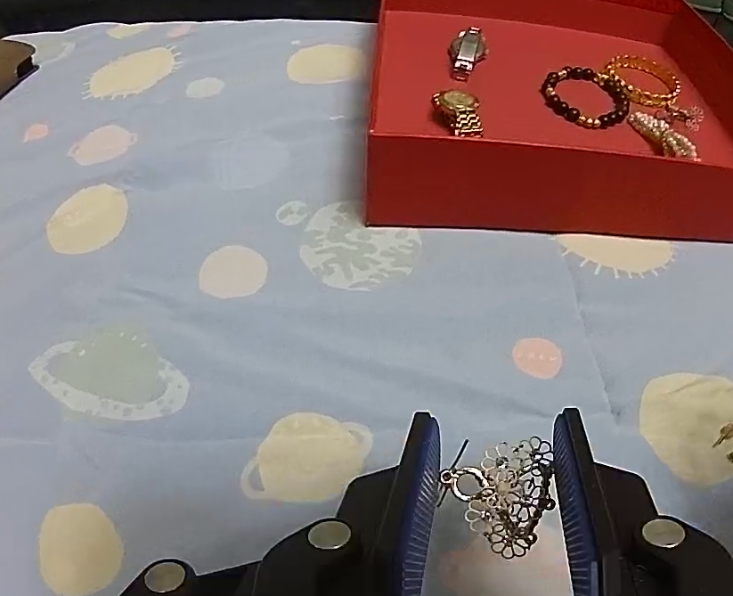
Query: Let me know the depth of point <330, 278>. Give it in cm. Just the number.
Result: 22.4
Query: Depth comparison between point <659, 371> and point <46, 189>: which is farther?
Result: point <46, 189>
Query: Does this frame include the red tray?
Result: yep
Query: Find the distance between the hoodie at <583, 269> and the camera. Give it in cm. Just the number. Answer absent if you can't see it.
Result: absent
Query: What's the depth of the blue planet-print cloth at <186, 319> in this frame? Give it in cm. Just the number. Answer absent if you can't see it.
Result: 21.1
